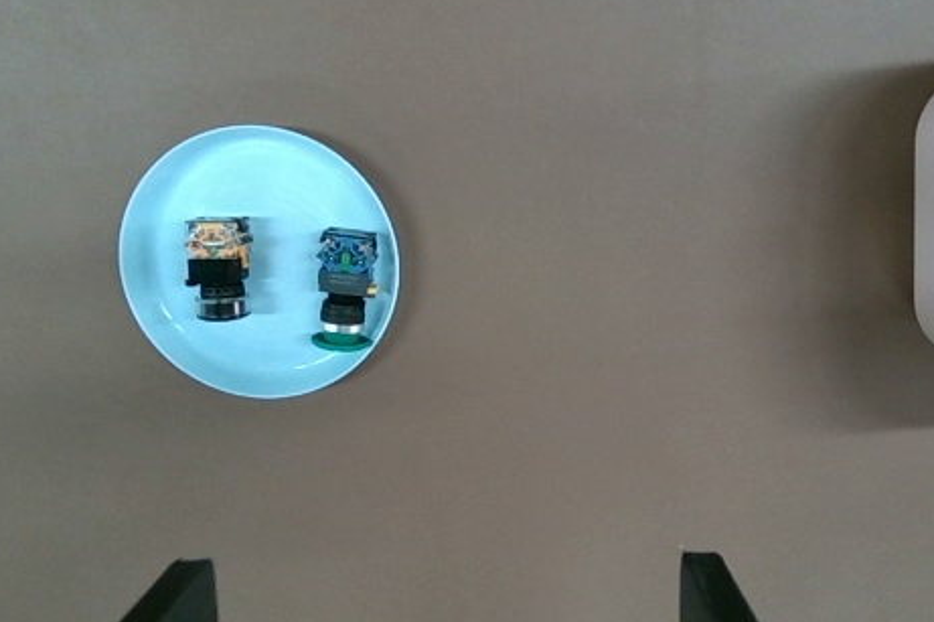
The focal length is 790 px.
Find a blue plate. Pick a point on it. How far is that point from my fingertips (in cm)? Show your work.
Where the fingertips would meet: at (453, 570), depth ~ 16.4 cm
Blue plate: at (274, 175), depth ~ 51.8 cm
Forward = object depth - fingertip depth = 51.8 - 16.4 = 35.4 cm
Right of the fingertips ~ -14.0 cm
Down from the fingertips ~ -12.8 cm
Straight-line distance = sqrt(forward**2 + right**2 + down**2) = sqrt(35.4**2 + (-14.0)**2 + (-12.8)**2) = 40.2 cm
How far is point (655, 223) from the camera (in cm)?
52.8
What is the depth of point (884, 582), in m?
0.590
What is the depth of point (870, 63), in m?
0.504
